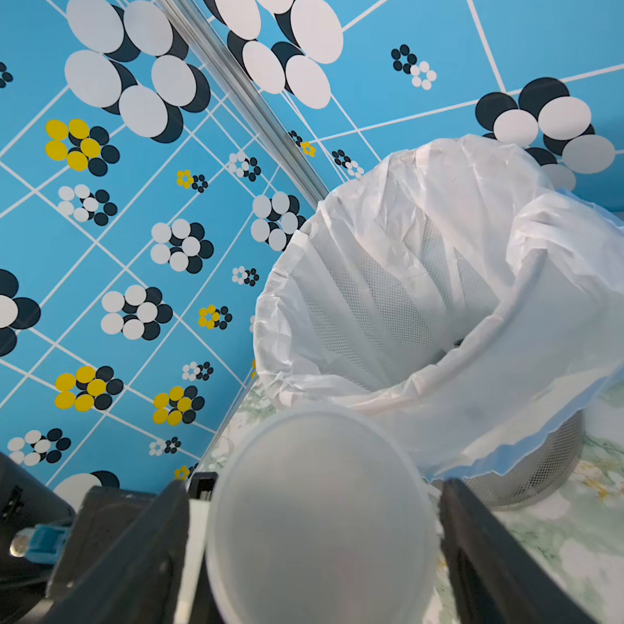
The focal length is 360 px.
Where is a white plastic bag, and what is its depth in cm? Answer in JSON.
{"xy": [444, 253], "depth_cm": 37.3}
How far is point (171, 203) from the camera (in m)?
0.653
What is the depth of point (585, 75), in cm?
39.9
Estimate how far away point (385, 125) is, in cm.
59.1
